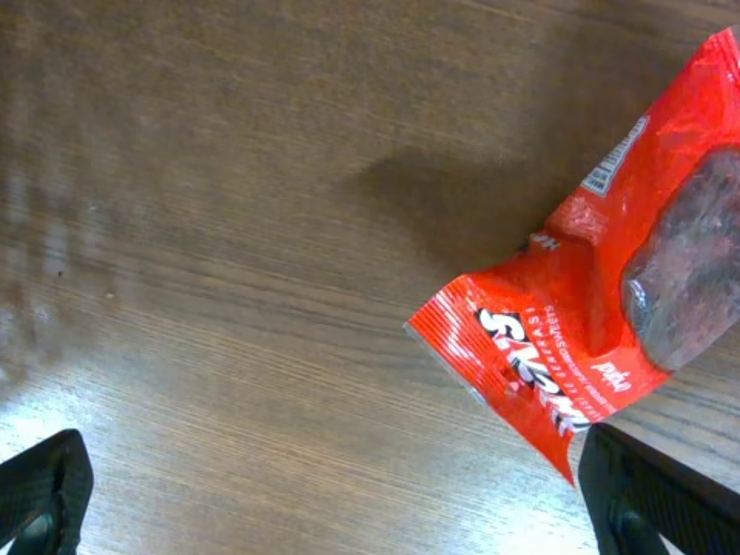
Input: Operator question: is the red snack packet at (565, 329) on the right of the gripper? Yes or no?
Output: yes
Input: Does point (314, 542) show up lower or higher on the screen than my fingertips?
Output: lower
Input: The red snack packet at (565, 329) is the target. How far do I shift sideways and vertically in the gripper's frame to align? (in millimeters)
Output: right: 83 mm, down: 24 mm
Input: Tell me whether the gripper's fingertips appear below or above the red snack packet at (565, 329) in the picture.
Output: below
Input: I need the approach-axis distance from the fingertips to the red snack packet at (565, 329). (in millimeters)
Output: 84 mm
